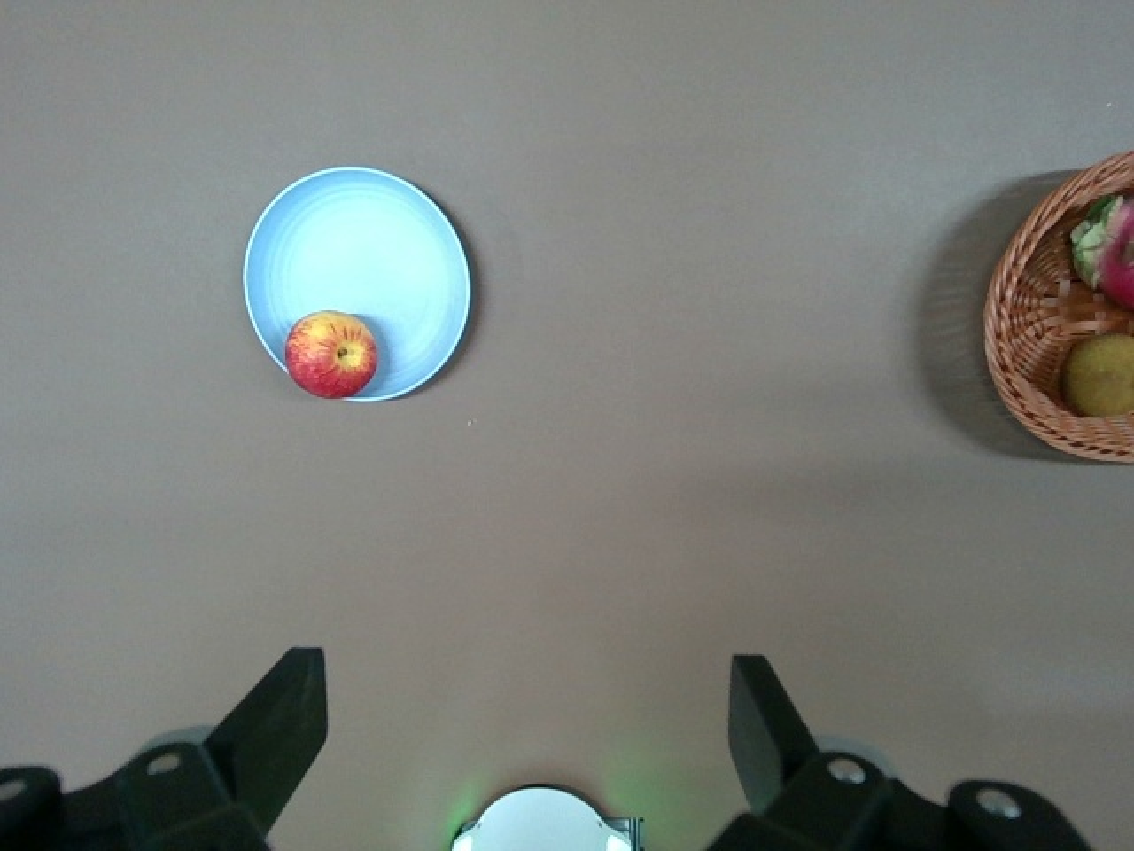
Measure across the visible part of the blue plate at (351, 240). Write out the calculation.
Real size ~ 19.9 cm
Edges: (254, 232), (463, 330)
Apparent size = sqrt((463 - 254)**2 + (330 - 232)**2) = 231 px
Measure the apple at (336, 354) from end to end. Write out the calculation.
Real size ~ 7.3 cm
Edges: (286, 354), (376, 354)
Apparent size = 376 - 286 = 90 px
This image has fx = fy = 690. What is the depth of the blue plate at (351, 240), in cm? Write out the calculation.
Distance from the camera = focal length * real size / apparent size = 690 * 19.9 / 231 = 59.4 cm
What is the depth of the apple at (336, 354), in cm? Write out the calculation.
Distance from the camera = focal length * real size / apparent size = 690 * 7.3 / 90 = 56.0 cm
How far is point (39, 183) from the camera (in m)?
0.61
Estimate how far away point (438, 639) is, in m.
0.68
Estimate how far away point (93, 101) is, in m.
0.59
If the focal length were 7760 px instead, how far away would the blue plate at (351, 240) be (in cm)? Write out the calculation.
Distance from the camera = focal length * real size / apparent size = 7760 * 19.9 / 231 = 668.5 cm
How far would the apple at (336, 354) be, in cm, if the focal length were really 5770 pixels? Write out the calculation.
Distance from the camera = focal length * real size / apparent size = 5770 * 7.3 / 90 = 468.0 cm
